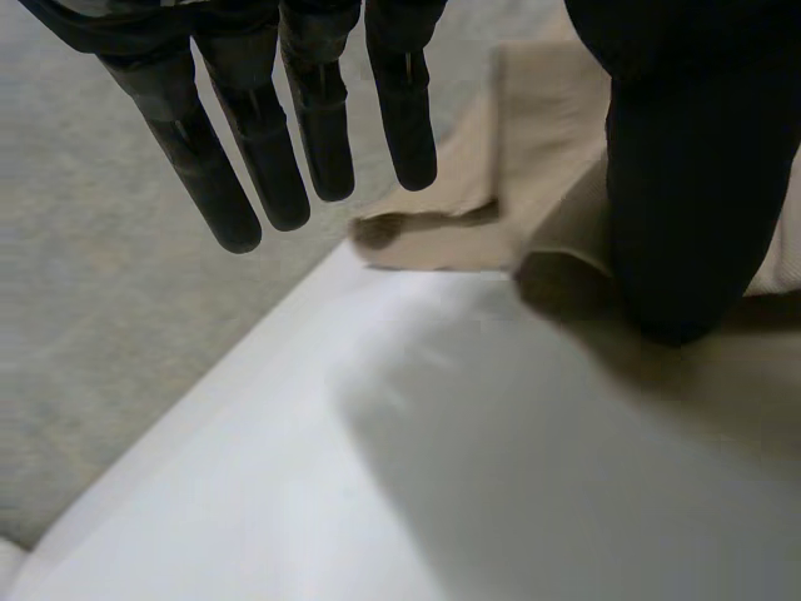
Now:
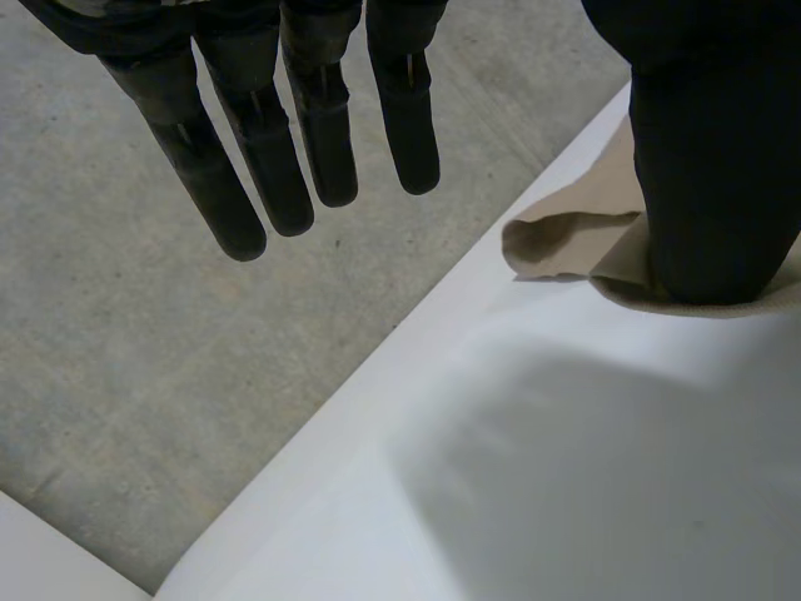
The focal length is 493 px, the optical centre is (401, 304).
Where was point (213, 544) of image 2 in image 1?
[90, 504]
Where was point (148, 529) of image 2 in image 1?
[26, 491]
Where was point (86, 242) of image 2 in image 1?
out of view
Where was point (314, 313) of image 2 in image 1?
[197, 289]
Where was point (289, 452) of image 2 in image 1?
[169, 419]
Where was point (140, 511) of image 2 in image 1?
[17, 475]
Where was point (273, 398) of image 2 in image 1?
[155, 368]
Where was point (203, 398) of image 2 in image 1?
[83, 368]
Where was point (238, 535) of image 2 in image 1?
[111, 495]
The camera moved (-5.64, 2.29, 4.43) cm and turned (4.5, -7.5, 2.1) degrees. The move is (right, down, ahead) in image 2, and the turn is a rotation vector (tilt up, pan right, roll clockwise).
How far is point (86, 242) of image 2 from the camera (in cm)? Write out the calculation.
In image 1: out of view, so can't triangulate
Depth ≈ 43.2 cm
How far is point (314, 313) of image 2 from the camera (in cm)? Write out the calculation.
In image 1: (197, 289)
Lens distortion: small
Corrected for the turn = (197, 289) rotated by (-4.5, 7.5, -2.1) degrees = (269, 334)
Shift in x = 269 − 314 = -45 px
Pixels from centre = 269 − 401 = -132 px
Depth = (focal length × move right − pixels from centre × move ahead) ÷ shift = (493 × (-5.64) − (-132) × 4.43) ÷ (-45) = (-2780.52 − (-584.76)) ÷ (-45) = -2195.76 ÷ (-45) = 48.8 cm
